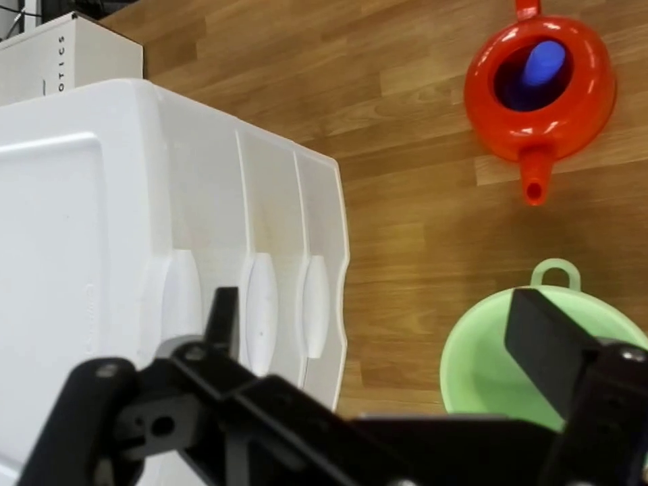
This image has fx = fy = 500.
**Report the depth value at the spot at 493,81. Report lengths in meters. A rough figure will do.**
Somewhere near 0.40 meters.

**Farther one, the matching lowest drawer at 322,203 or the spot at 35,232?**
The matching lowest drawer at 322,203 lies farther out.

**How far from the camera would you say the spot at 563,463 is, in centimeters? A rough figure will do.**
Estimated at 8 centimeters.

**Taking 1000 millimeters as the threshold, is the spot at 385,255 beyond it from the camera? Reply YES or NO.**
NO

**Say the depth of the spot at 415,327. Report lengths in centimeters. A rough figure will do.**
I'd estimate 50 centimeters.

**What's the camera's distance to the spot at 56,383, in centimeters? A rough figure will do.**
Estimated at 30 centimeters.

